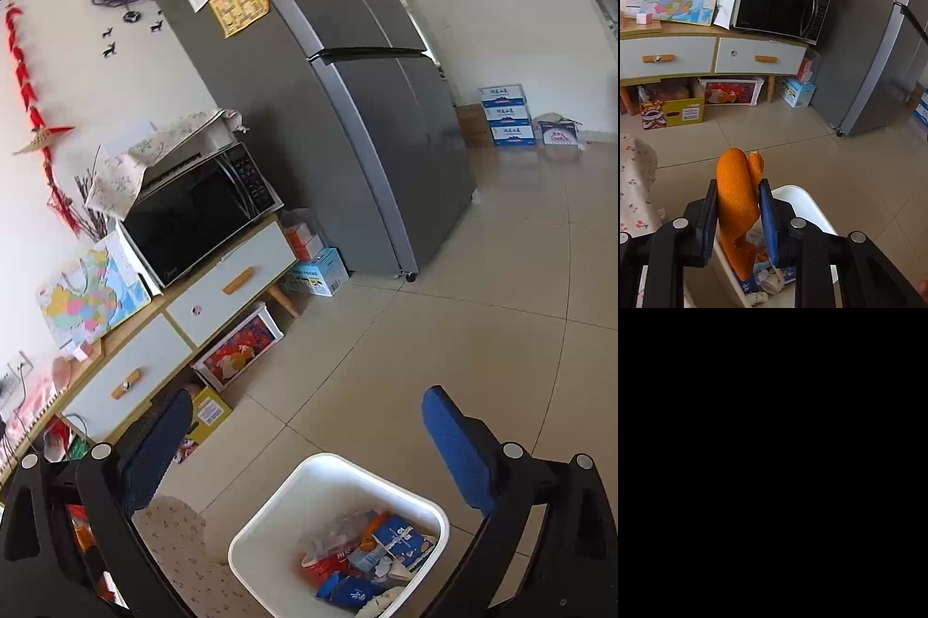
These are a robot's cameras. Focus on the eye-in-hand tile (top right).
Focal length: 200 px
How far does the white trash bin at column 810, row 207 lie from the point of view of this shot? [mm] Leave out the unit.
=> 409
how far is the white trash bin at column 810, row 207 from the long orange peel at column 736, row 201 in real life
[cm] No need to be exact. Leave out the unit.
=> 34
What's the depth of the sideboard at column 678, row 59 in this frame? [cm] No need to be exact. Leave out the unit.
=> 65
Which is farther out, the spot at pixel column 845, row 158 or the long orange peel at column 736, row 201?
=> spot at pixel column 845, row 158
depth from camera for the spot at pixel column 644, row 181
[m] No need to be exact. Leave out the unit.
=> 0.27
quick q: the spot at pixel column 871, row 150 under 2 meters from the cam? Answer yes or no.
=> yes
